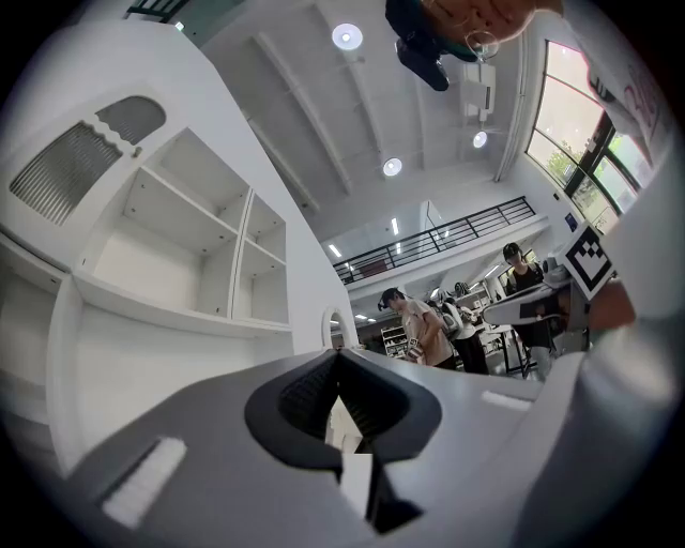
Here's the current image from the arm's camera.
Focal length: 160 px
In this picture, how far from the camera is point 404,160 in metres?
4.75 m
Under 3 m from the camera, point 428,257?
no
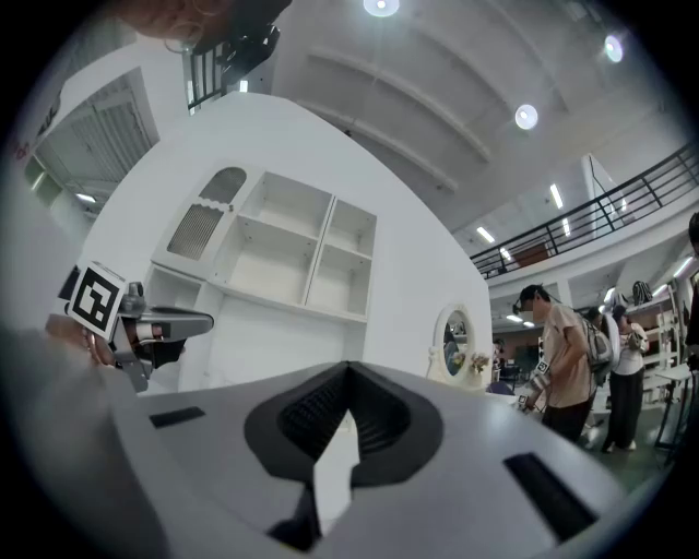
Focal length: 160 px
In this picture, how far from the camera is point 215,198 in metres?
0.58 m
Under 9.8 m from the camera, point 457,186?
yes
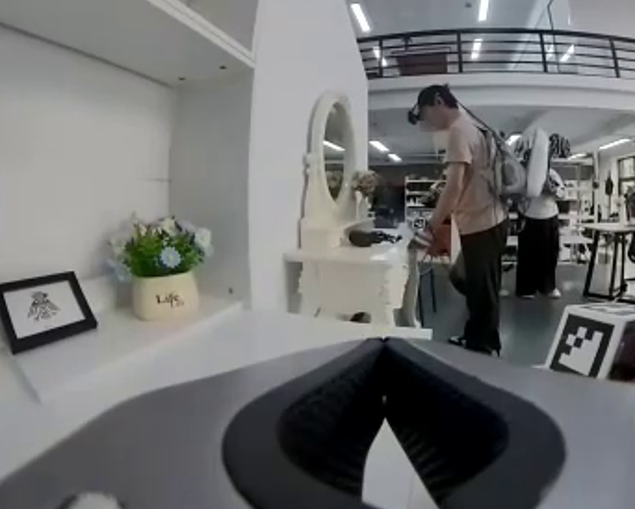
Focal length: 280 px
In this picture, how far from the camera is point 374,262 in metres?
1.05 m
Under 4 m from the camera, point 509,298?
yes
